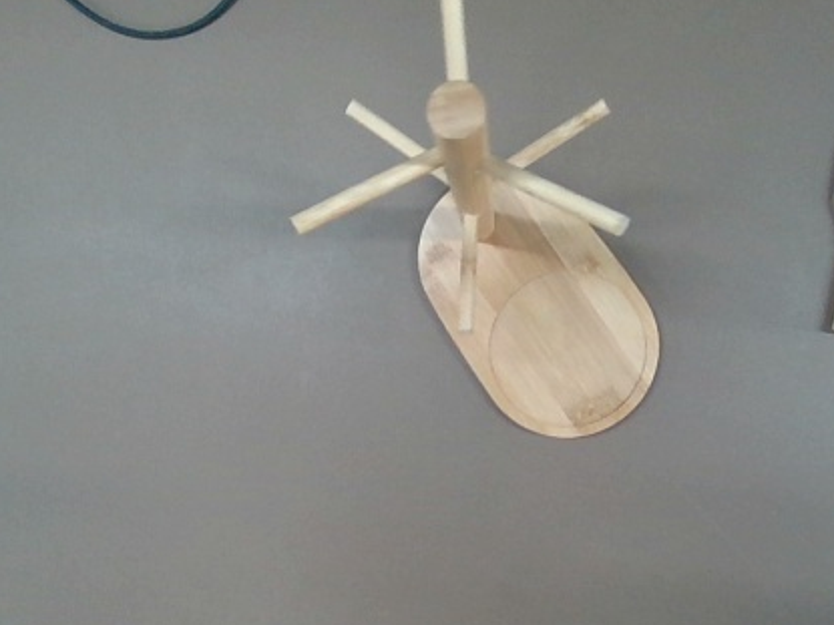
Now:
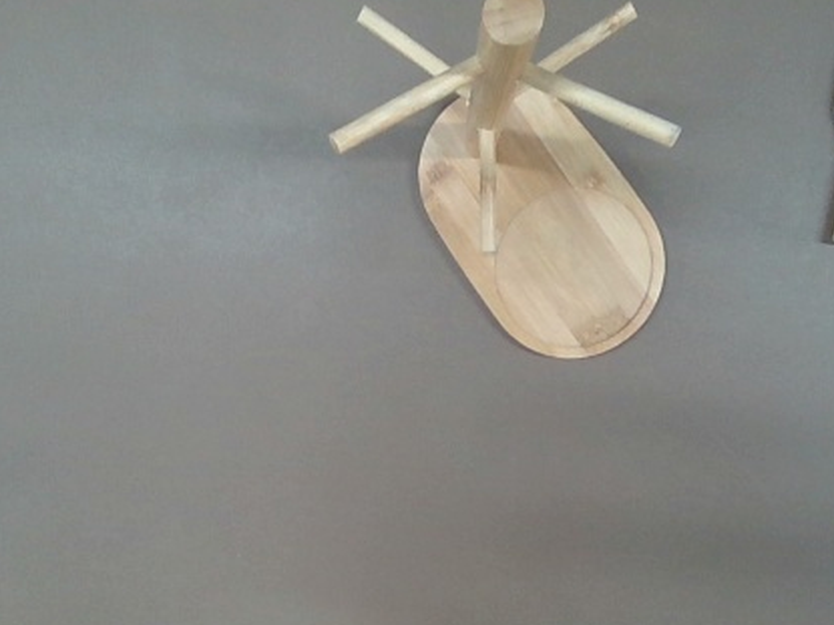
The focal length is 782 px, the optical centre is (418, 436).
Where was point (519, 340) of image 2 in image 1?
[512, 417]
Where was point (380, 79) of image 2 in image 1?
[386, 165]
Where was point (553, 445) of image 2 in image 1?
[545, 523]
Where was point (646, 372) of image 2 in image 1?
[640, 454]
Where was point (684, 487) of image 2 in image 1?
[678, 573]
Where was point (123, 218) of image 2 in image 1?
[141, 287]
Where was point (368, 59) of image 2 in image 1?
[375, 146]
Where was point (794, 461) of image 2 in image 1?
[795, 552]
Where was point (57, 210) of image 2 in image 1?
[81, 278]
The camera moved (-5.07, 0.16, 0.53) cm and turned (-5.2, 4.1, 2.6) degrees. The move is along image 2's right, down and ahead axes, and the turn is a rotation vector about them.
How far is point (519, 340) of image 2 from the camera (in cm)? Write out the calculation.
Same point in image 1: (512, 417)
Lens distortion: small
Without the rotation = (512, 417) rotated by (5.2, -4.1, -2.6) degrees = (453, 343)
Parallax in x = 453 - 519 = -66 px
Pixels from centre = 453 - 418 = 35 px
Depth = (focal length * move right - pixels from centre * move ahead) / parallax = (782 * (-5.07) - 35 * 0.53) / (-66) = (-3964.74 - 18.55) / (-66) = -3983.29 / (-66) = 60.4 cm
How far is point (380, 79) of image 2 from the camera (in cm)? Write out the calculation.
Same point in image 1: (386, 165)
Lens distortion: small
Without the rotation = (386, 165) rotated by (5.2, -4.1, -2.6) degrees = (313, 84)
Parallax in x = 313 - 380 = -67 px
Pixels from centre = 313 - 418 = -105 px
Depth = (focal length * move right - pixels from centre * move ahead) / parallax = (782 * (-5.07) - (-105) * 0.53) / (-67) = (-3964.74 - (-55.65)) / (-67) = -3909.09 / (-67) = 58.3 cm
